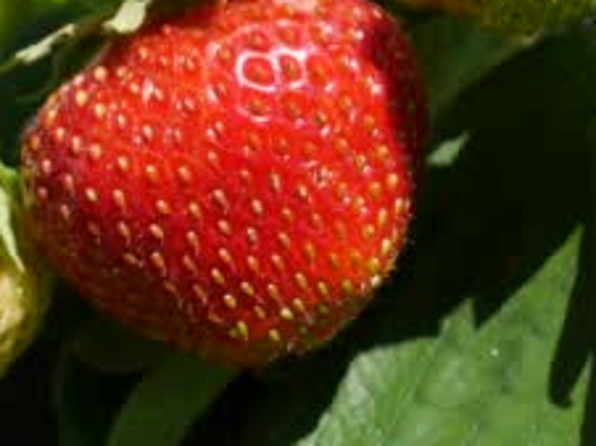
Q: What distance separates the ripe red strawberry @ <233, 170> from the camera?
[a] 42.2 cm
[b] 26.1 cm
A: b
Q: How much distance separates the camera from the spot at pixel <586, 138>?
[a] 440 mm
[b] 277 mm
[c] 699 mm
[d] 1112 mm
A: b
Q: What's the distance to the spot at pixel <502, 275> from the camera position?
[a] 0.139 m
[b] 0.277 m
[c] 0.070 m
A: b
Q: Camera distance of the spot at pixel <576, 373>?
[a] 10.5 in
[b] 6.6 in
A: a
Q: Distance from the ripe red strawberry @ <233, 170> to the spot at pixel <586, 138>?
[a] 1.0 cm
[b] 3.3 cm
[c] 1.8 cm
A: b
